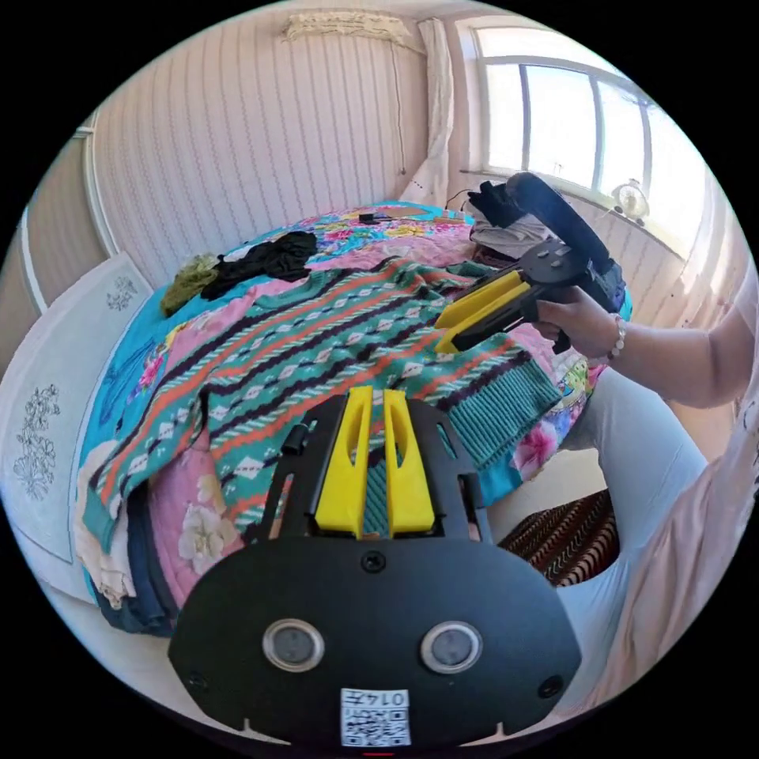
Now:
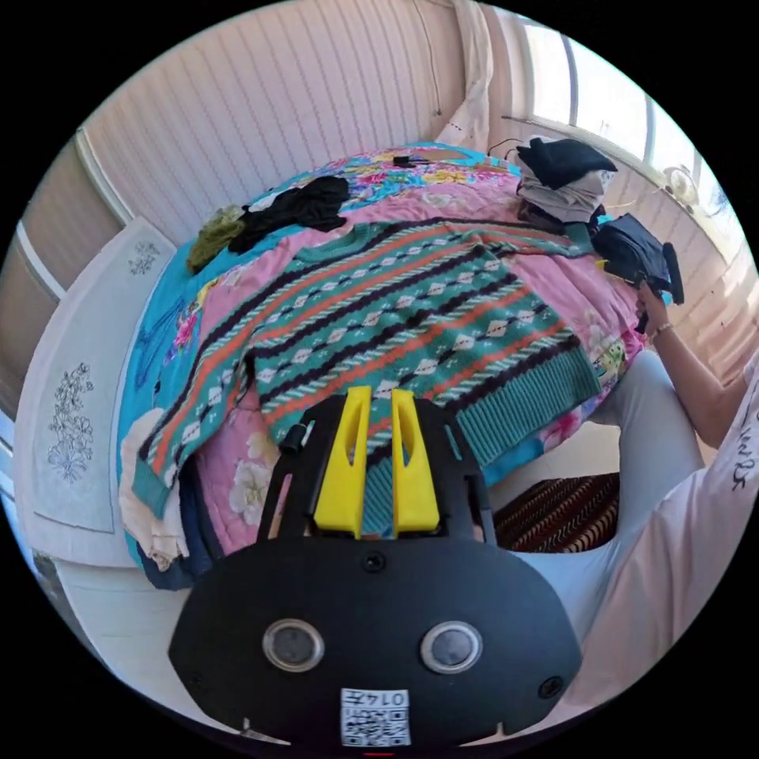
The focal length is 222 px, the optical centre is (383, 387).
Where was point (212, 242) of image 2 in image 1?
[186, 287]
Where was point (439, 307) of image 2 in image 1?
[387, 341]
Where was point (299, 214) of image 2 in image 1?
[268, 265]
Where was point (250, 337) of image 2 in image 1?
[207, 376]
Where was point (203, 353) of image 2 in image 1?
[160, 388]
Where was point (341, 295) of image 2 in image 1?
[295, 335]
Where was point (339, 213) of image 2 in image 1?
[305, 265]
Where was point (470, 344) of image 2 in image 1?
[419, 370]
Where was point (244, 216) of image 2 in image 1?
[219, 265]
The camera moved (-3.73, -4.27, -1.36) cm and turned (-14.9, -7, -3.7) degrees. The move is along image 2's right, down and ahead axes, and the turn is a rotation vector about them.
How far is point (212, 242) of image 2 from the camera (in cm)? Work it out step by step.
Match in image 1: (186, 287)
Lens distortion: too large to triangulate
Depth by eye ≈ 74.5 cm
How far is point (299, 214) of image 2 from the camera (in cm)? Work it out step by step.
Match in image 1: (268, 265)
Lens distortion: too large to triangulate
Depth by eye ≈ 64.9 cm
